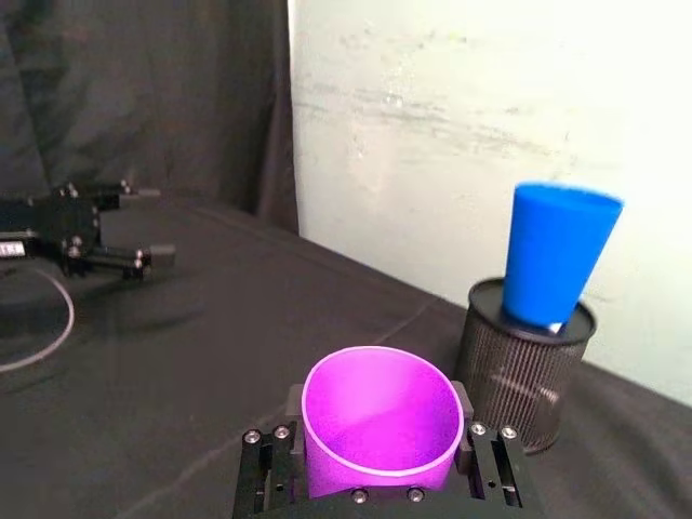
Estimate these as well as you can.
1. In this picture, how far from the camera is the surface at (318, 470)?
13 cm
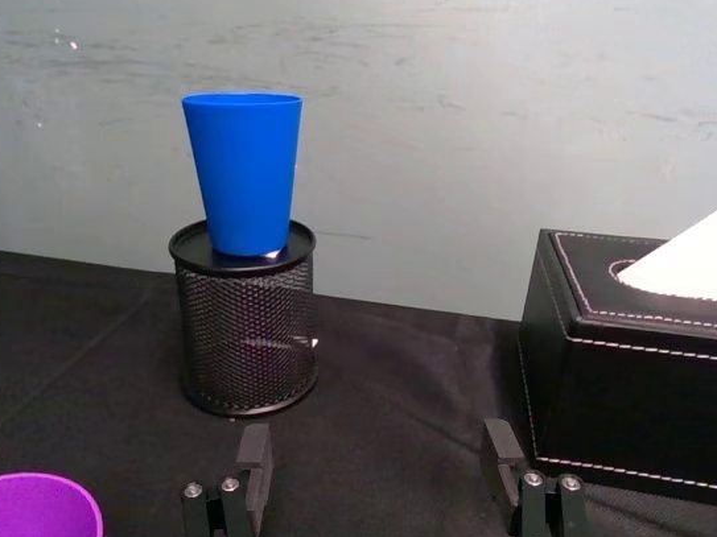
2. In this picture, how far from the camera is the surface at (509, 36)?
58 cm
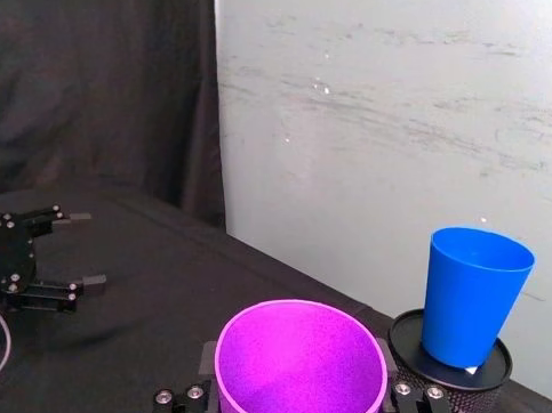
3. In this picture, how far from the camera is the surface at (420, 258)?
78 cm
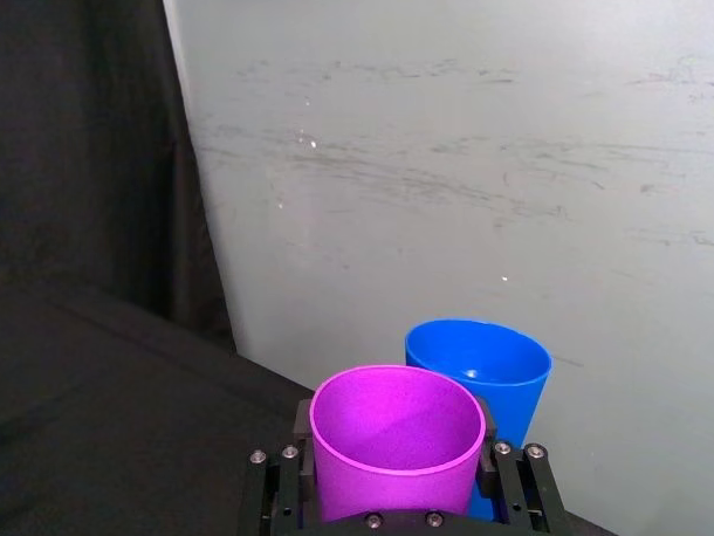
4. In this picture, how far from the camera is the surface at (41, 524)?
32 cm
